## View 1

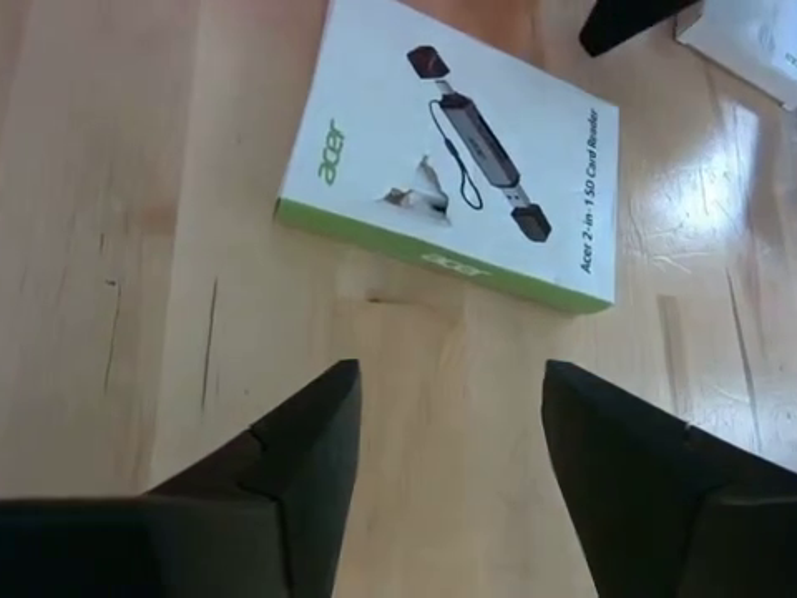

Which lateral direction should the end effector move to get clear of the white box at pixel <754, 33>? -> left
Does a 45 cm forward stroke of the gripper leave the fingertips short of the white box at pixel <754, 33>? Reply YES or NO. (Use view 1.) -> NO
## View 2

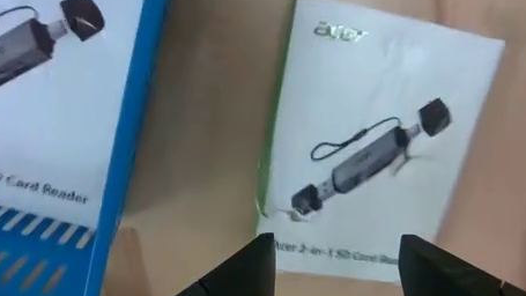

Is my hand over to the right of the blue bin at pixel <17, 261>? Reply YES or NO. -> YES
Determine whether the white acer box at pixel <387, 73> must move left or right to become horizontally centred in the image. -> left
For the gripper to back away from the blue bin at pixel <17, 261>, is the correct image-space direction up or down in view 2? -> up
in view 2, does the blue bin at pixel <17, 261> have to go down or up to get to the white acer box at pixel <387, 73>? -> up
